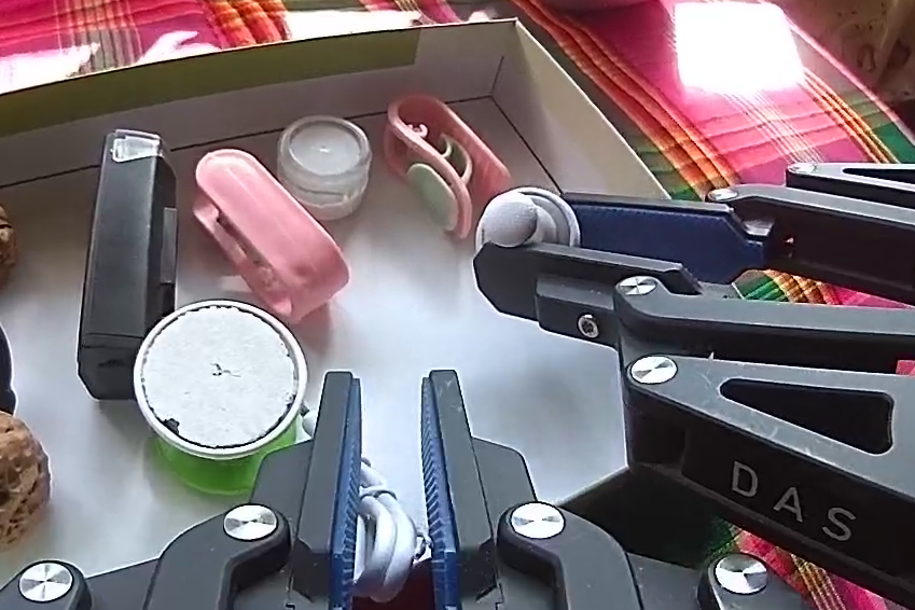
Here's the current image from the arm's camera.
If the camera had to face the white-topped green spool squarely, which way would it rotate, right or left?
Answer:
left
After exchanging the two side halves of this picture, would the right half contain the white-topped green spool?
Answer:
yes
